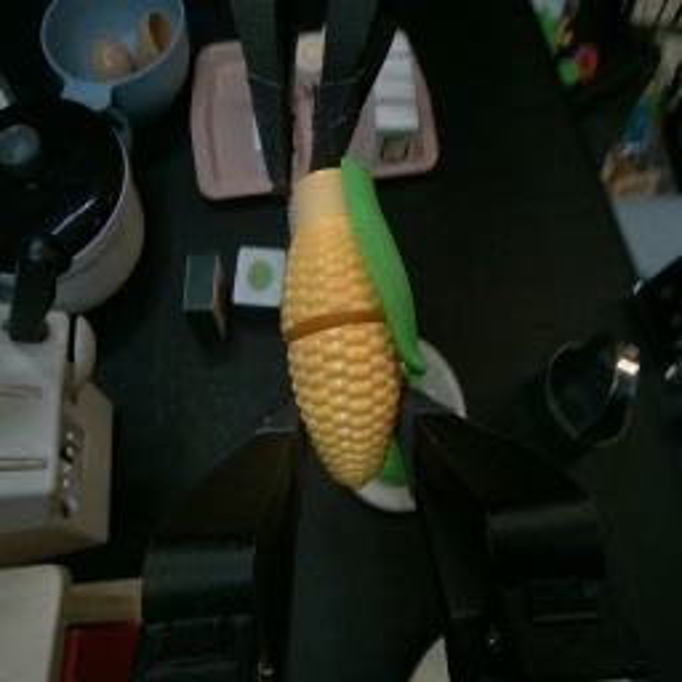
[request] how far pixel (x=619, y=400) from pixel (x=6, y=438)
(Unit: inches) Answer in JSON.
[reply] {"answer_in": 16.9}
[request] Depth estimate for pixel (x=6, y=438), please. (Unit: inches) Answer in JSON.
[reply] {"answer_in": 7.4}
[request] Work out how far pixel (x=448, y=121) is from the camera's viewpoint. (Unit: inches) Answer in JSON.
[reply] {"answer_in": 19.5}
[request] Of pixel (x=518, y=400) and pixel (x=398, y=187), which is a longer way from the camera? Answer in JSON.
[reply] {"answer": "pixel (x=398, y=187)"}
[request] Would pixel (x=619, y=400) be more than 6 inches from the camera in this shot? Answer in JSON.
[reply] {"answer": true}
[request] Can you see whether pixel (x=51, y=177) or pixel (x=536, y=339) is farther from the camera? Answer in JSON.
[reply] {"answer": "pixel (x=536, y=339)"}
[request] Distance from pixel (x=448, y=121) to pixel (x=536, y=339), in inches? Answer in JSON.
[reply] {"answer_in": 8.8}
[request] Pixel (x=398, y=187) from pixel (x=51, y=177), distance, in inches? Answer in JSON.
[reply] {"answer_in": 12.4}
